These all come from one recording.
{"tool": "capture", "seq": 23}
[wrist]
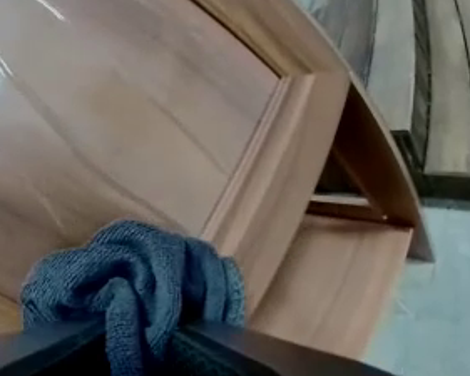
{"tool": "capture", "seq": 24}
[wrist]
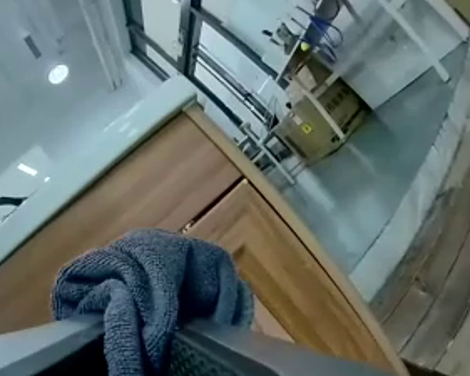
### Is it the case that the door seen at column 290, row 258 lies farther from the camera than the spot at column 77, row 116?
No.

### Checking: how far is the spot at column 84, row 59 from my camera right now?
~499.6 cm.

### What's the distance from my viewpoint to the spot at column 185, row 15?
~345.1 cm.

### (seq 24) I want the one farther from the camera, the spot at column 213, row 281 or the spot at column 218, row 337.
The spot at column 213, row 281.

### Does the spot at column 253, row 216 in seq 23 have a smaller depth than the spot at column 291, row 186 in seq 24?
Yes.

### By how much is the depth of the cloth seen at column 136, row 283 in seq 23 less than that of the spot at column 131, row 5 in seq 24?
406.1 cm.

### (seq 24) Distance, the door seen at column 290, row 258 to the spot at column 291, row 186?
~224.7 cm.

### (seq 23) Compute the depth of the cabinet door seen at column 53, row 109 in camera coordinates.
~8.0 cm.

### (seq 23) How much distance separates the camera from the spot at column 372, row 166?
~27.0 cm.

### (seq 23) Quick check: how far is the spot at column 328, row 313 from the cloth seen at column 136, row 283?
~34.1 cm.

